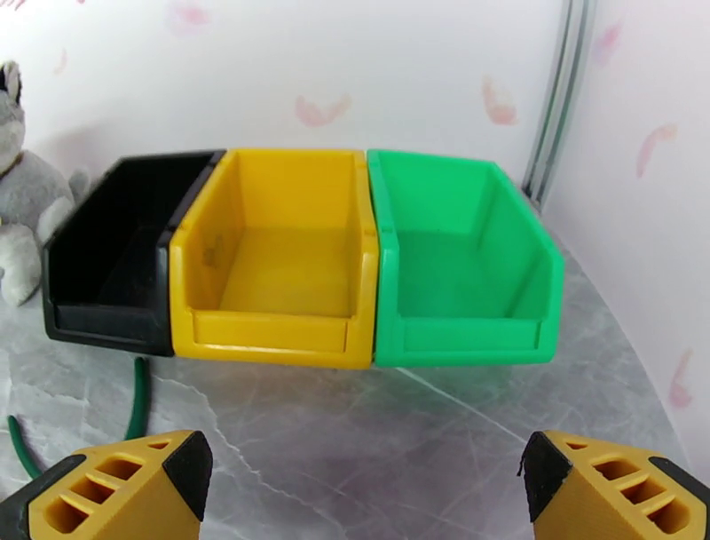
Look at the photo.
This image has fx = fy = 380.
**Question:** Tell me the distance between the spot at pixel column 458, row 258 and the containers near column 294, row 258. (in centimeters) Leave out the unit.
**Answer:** 14.4

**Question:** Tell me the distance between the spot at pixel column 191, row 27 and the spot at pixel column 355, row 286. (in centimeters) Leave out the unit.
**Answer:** 35.2

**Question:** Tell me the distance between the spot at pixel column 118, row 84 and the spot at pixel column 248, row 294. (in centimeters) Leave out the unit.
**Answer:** 33.3

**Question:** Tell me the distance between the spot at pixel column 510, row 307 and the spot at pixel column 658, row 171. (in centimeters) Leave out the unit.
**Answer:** 23.1

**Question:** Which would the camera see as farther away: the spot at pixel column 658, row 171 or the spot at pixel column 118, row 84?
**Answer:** spot at pixel column 118, row 84

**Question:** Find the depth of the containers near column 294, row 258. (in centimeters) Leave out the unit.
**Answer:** 31.4

